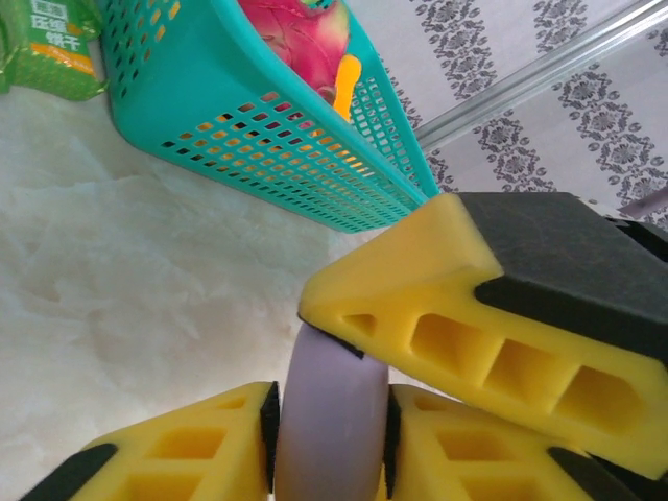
What's the depth of the green packet at (47, 47) in this frame (centimeters)?
=> 17.9
What's the depth of pixel (15, 220) in this frame (centimeters)?
=> 15.6
What's the depth of pixel (365, 343) in this frame (centimeters)?
=> 7.5
What's the depth of pixel (600, 446) in this frame (centimeters)?
=> 6.2
What's the depth of pixel (440, 310) in this frame (centimeters)?
=> 6.5
What's the depth of pixel (25, 328) in this frame (centimeters)?
=> 14.3
How far does pixel (15, 220) sit from the green packet at (47, 47) (centimeters)?
=> 8.2
